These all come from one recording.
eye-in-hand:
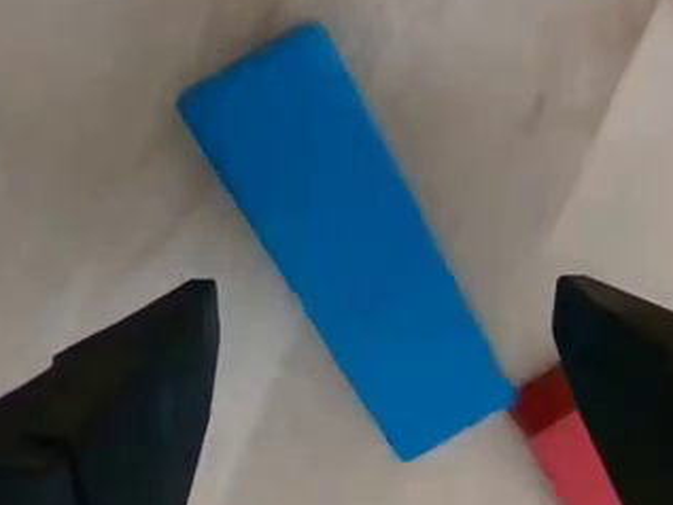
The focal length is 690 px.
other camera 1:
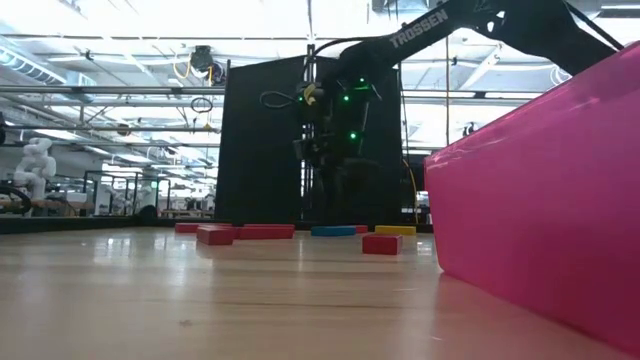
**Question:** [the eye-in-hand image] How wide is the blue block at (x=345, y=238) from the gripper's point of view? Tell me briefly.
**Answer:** Something like 2.9 cm.

